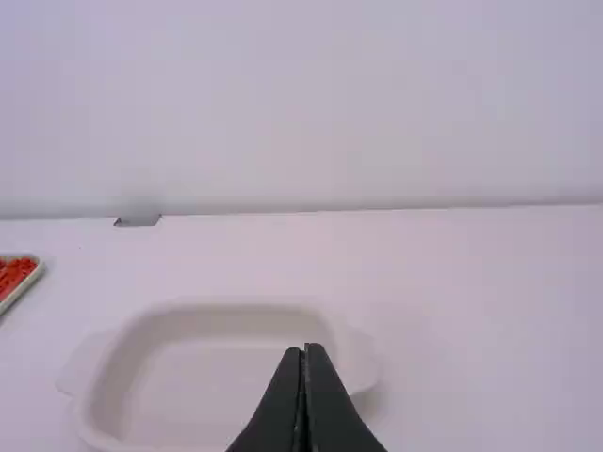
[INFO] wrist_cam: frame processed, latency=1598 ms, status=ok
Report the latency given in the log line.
The latency is 1598 ms.
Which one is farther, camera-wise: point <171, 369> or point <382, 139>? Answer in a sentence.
I think point <382, 139>.
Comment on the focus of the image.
The image is rather soft, with blurry edges on the dish.
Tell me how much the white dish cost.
I can't tell the dish's price from a photo.
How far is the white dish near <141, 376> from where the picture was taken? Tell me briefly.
Looks like 32.1 centimetres.
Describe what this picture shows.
A shallow white dish with handles sits on a white surface in front of a pale wall, with a dark pointed gripper at the bottom and part of a light-rimmed container holding something red at the left edge.
